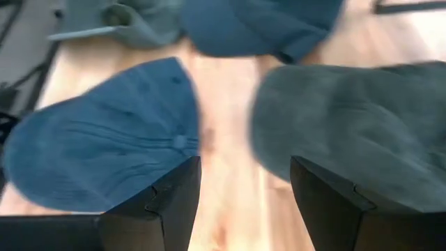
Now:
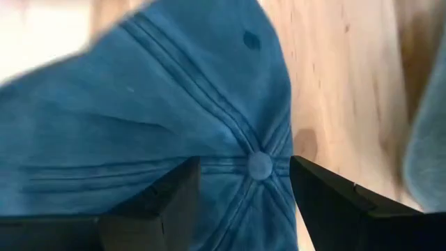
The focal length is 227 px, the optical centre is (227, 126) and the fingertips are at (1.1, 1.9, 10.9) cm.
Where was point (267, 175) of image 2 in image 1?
[183, 147]
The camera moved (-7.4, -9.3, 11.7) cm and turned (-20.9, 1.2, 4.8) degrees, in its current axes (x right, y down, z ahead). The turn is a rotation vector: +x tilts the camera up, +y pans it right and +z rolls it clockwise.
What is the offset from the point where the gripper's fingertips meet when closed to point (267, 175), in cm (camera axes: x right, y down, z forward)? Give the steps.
Match in image 1: (183, 147)
Lens distortion: small
Without the rotation = (183, 147) rotated by (20.9, -1.2, -4.8) degrees = (175, 67)
Parallax in y = 67 − 175 = -108 px
Pixels from centre = 67 − 126 = -59 px
Depth = (focal length × move down − pixels from centre × move ahead) ÷ parallax = (227 × (-9.3) − (-59) × 11.7) ÷ (-108) = (-2111.1 − (-690.3)) ÷ (-108) = -1420.8 ÷ (-108) = 13.2 cm
Right of the camera = (x − centre x) × depth ÷ focal length = (267 − 227) × 13.2 ÷ 227 = 2.3 cm
Down from the camera = (y − centre y) × depth ÷ focal length = (175 − 126) × 13.2 ÷ 227 = 2.8 cm
Offset = (right, down, depth) − fingertips = (2.3, 2.8, 13.2) − (1.1, 1.9, 10.9) = (1.2, 0.9, 2.3) cm
Between the fingers? no
